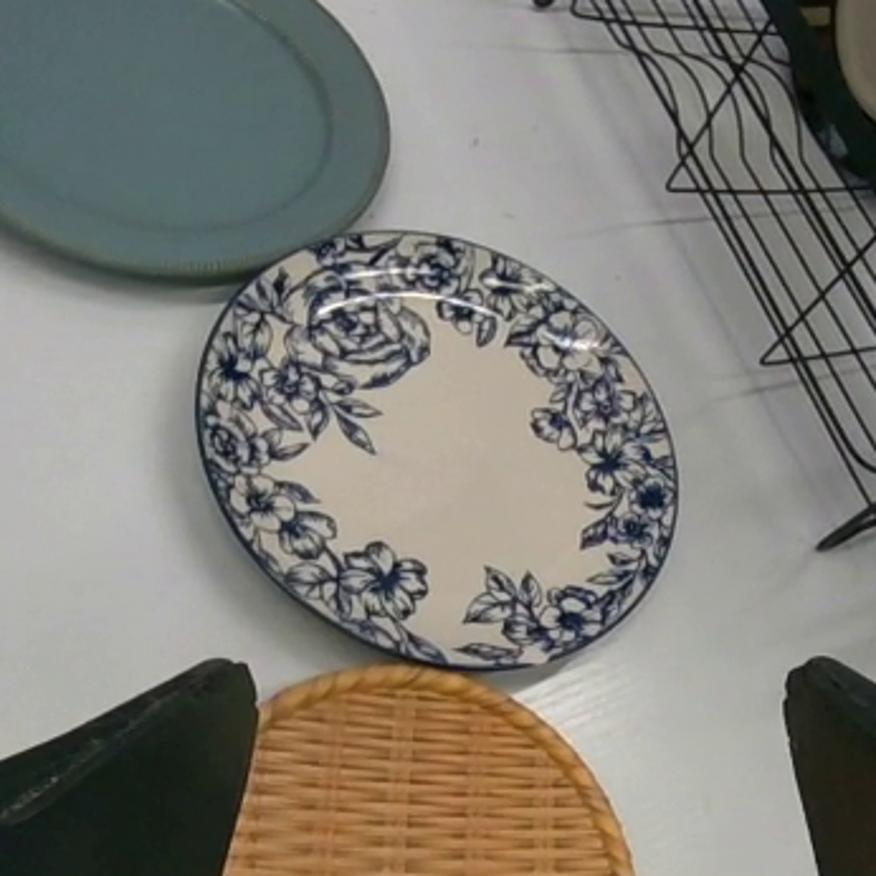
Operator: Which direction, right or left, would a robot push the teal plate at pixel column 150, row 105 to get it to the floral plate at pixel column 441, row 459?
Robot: Right.
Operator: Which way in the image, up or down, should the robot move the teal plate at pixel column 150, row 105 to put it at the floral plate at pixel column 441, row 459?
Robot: Down.
